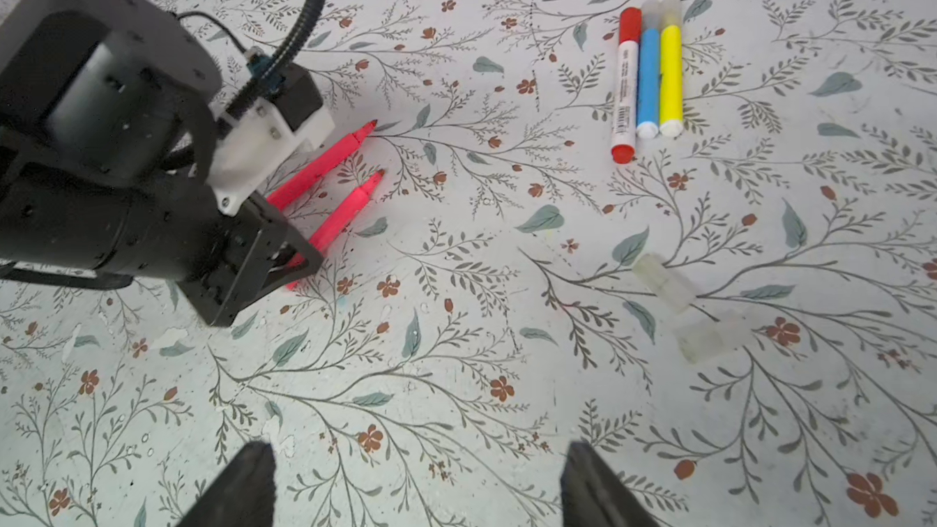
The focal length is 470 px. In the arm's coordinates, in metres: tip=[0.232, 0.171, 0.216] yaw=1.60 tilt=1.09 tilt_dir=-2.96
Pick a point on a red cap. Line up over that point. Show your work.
Red cap: pixel (629, 26)
Going straight down, the gripper lands at: (521, 515)
Error right in the picture ≈ 0.136 m
Error up in the picture ≈ 0.323 m
Picture right, in the arm's axes = (cos(yaw), sin(yaw)) = (cos(1.60), sin(1.60)) = (-0.029, 1.000)
Picture up, in the arm's axes = (-sin(yaw), cos(yaw)) = (-1.000, -0.029)
Move = error right × picture right + error up × picture up = 0.136 × (-0.029, 1.000) + 0.323 × (-1.000, -0.029) = (-0.327, 0.127) m
Target = tip + move = (0.232, 0.171) + (-0.327, 0.127) = (-0.095, 0.298) m
Distance to move = √((-0.327)² + 0.127²) = 0.351 m
Lined up before the move (within 0.02 m)? 0.351 ≥ 0.02, so no
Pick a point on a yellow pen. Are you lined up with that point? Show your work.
Yellow pen: pixel (670, 75)
Going straight down, the gripper lands at: (521, 515)
Error right in the picture ≈ 0.150 m
Error up in the picture ≈ 0.263 m
Picture right, in the arm's axes = (cos(yaw), sin(yaw)) = (cos(1.60), sin(1.60)) = (-0.029, 1.000)
Picture up, in the arm's axes = (-sin(yaw), cos(yaw)) = (-1.000, -0.029)
Move = error right × picture right + error up × picture up = 0.150 × (-0.029, 1.000) + 0.263 × (-1.000, -0.029) = (-0.267, 0.142) m
Target = tip + move = (0.232, 0.171) + (-0.267, 0.142) = (-0.035, 0.313) m
Distance to move = √((-0.267)² + 0.142²) = 0.302 m
Lined up (within 0.02 m)? 0.302 ≥ 0.02, so no
